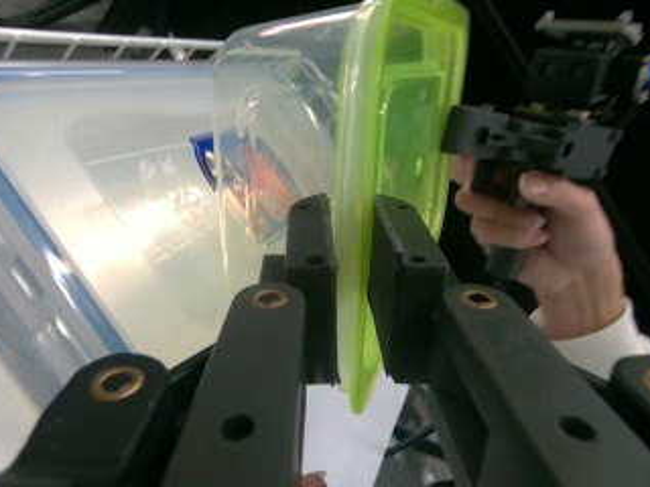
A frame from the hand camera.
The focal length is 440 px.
camera-nearest of the point at x=642, y=313 and the point at x=545, y=61: the point at x=545, y=61
camera-to-point at x=598, y=112 distance: 0.268 m
the point at x=275, y=307 range from camera: 0.074 m
the point at x=287, y=295 depth from viewpoint: 0.077 m
